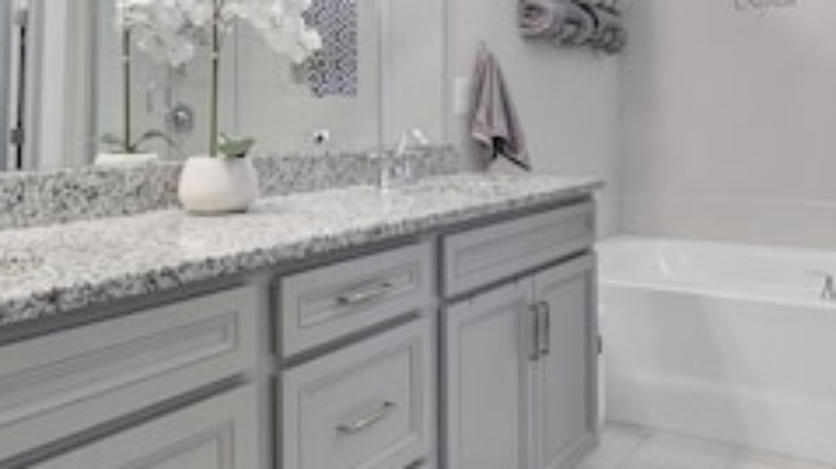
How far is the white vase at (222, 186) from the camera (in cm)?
165.4
